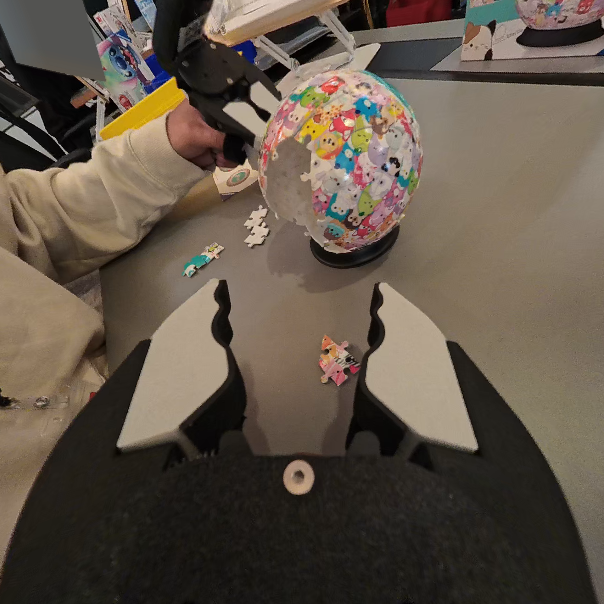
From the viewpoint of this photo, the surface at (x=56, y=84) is 149.8 centimeters away.
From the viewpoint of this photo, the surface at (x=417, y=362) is 7.9 centimeters away.
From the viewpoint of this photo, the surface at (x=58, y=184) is 34.8 centimeters away.
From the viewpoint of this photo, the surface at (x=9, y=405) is 21.1 centimeters away.
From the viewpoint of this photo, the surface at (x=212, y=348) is 8.3 centimeters away.
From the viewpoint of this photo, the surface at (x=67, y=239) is 36.5 centimeters away.
